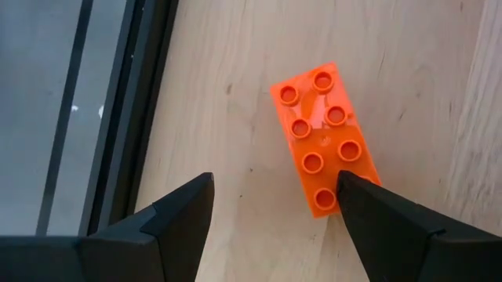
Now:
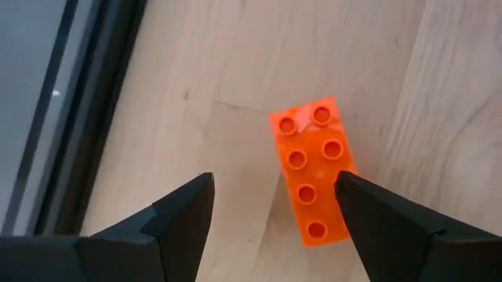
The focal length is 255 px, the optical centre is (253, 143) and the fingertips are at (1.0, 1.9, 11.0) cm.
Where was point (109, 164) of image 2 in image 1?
[153, 166]
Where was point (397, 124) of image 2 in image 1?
[469, 102]
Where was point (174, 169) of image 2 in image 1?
[221, 167]
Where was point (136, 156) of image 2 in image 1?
[180, 156]
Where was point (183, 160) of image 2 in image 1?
[231, 158]
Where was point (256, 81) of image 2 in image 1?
[303, 66]
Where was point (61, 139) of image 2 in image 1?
[106, 140]
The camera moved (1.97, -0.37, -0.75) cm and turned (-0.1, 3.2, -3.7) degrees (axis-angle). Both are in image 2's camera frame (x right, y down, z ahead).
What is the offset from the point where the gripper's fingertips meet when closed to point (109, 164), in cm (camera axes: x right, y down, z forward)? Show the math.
Same point in image 1: (153, 166)
Lens distortion: small
Without the rotation = (153, 166) rotated by (0.1, -3.2, 3.7) degrees = (135, 159)
Disparity in x = 135 - 109 = 26 px
Pixels from centre = 135 - 253 = -118 px
Depth = (focal length × move right - pixels from centre × move ahead) / disparity = (255 × 1.97 - (-118) × (-0.75)) / 26 = (502.35 - 88.5) / 26 = 413.85 / 26 = 15.9 cm
Right of the camera = (x - centre x) × depth / focal length = (109 - 253) × 15.9 / 255 = -9.0 cm
Down from the camera = (y - centre y) × depth / focal length = (164 - 143) × 15.9 / 255 = 1.3 cm
Offset = (right, down, depth) - fingertips = (-9.0, 1.3, 15.9) - (1.0, 1.9, 11.0) = (-10.0, -0.6, 4.9) cm
Would closing now pinch that exact spot? no
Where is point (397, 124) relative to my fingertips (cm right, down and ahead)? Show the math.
Same point in image 1: (469, 102)
Lens distortion: small
Without the rotation = (469, 102) rotated by (0.1, -3.2, 3.7) degrees = (448, 116)
Disparity in x = 448 - 397 = 51 px
Pixels from centre = 448 - 253 = 195 px
Depth = (focal length × move right - pixels from centre × move ahead) / disparity = (255 × 1.97 - 195 × (-0.75)) / 51 = (502.35 - (-146.25)) / 51 = 648.6 / 51 = 12.7 cm
Right of the camera = (x - centre x) × depth / focal length = (397 - 253) × 12.7 / 255 = 7.2 cm
Down from the camera = (y - centre y) × depth / focal length = (124 - 143) × 12.7 / 255 = -0.9 cm
Offset = (right, down, depth) - fingertips = (7.2, -0.9, 12.7) - (1.0, 1.9, 11.0) = (6.2, -2.8, 1.7) cm
Would closing now pinch that exact spot? no
